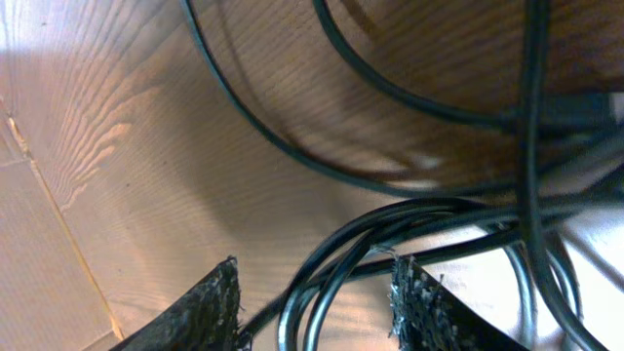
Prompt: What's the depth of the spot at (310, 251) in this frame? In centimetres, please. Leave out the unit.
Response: 17.1

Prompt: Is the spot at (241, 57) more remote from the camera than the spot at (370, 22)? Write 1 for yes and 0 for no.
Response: 1

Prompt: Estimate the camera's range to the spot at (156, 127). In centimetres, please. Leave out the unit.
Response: 23.9

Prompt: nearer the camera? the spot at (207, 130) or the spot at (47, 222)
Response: spot at (207, 130)

